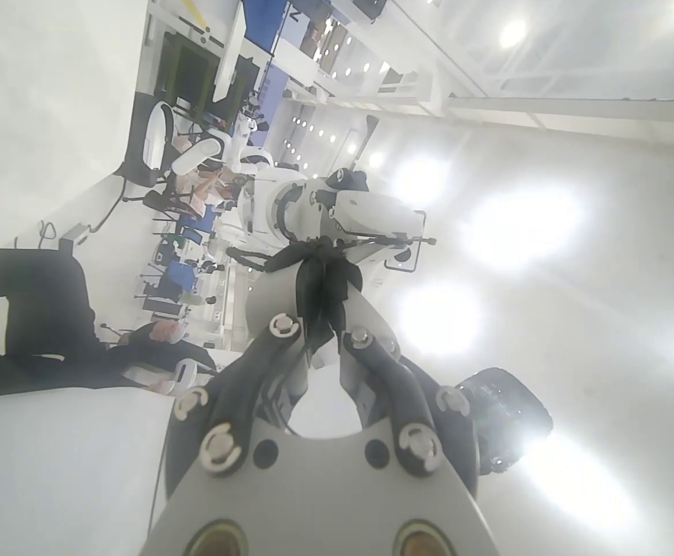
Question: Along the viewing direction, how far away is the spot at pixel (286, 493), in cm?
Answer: The spot at pixel (286, 493) has a depth from the camera of 5.8 cm.

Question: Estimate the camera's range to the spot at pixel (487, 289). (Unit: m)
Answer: Along the camera's viewing axis, the spot at pixel (487, 289) is 2.779 m out.

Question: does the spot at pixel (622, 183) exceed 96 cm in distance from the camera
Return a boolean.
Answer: True

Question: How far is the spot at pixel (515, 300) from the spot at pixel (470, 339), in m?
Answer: The actual distance between the spot at pixel (515, 300) and the spot at pixel (470, 339) is close to 0.578 m.

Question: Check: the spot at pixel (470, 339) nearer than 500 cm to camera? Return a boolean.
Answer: True

